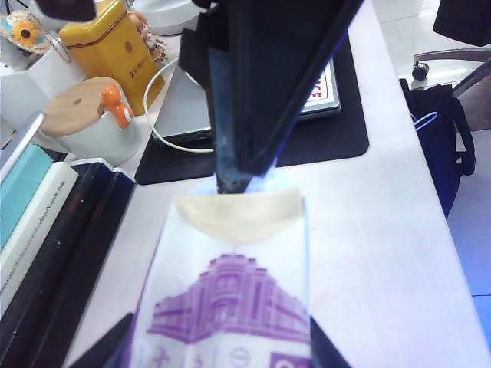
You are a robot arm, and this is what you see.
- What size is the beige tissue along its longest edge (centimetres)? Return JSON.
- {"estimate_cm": 3.9}
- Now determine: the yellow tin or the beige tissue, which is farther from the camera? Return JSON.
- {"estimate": "yellow tin"}
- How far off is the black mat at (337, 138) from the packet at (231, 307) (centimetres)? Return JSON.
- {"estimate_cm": 30.6}
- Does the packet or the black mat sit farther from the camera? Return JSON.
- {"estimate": "black mat"}
